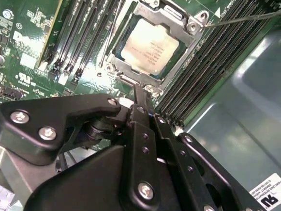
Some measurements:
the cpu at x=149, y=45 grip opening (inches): 1.7
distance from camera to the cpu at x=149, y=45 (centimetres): 17.4
